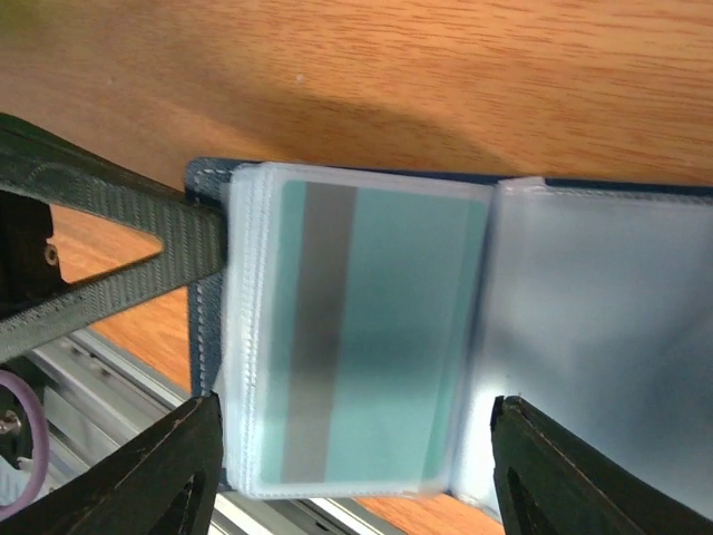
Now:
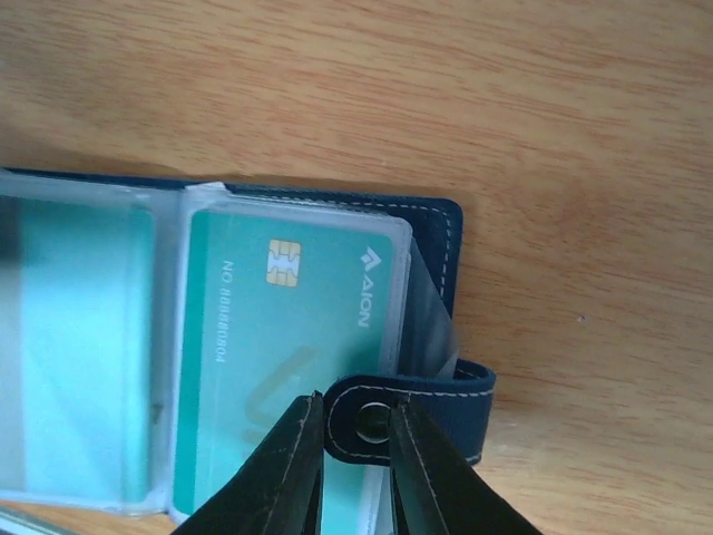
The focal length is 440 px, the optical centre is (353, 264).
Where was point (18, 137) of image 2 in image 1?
[308, 139]
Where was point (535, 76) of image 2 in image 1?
out of view
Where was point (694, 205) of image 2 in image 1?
out of view
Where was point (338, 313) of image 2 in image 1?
[624, 319]
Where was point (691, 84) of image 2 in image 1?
out of view
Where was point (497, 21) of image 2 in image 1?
out of view
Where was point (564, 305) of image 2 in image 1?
out of view
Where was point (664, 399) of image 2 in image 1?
out of view
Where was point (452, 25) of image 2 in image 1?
out of view
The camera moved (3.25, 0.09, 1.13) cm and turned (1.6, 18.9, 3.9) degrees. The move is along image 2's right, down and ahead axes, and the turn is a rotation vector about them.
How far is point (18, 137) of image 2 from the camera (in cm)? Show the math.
Same point in image 1: (308, 139)
Lens distortion: small
Corrected for the turn = (308, 139) rotated by (-1.6, -18.9, -3.9) degrees = (142, 150)
Shift in x = 142 − 18 = 124 px
Pixels from centre = 142 − 353 = -211 px
Depth = (focal length × move right − pixels from centre × move ahead) ÷ shift = (440 × 3.25 − (-211) × 1.13) ÷ 124 = (1430 − (-238.43)) ÷ 124 = 1668.43 ÷ 124 = 13.5 cm
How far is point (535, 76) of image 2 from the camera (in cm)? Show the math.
Same point in image 1: out of view, so can't triangulate
Depth by eye ≈ 10.5 cm
